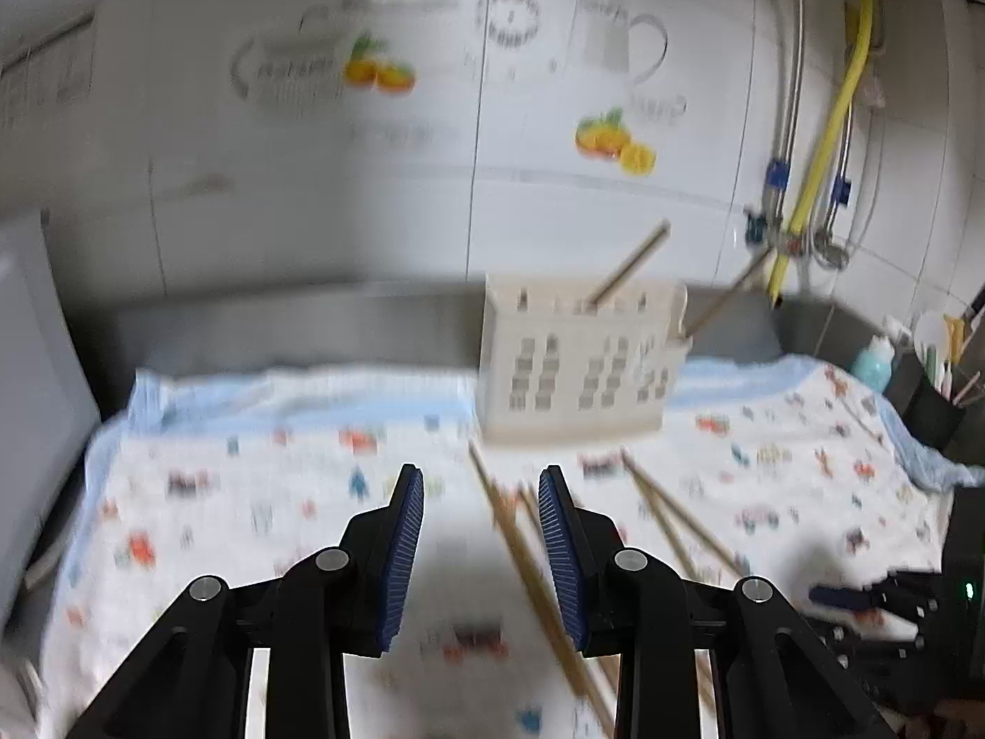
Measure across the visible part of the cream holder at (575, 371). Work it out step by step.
Actual size ≈ 15.0 cm
Edge pixels: (582, 440), (585, 278)
Size in the image = sqrt((585 - 582)^2 + (440 - 278)^2) = 162 px
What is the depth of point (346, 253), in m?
0.40
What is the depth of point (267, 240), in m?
0.38
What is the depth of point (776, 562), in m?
0.28
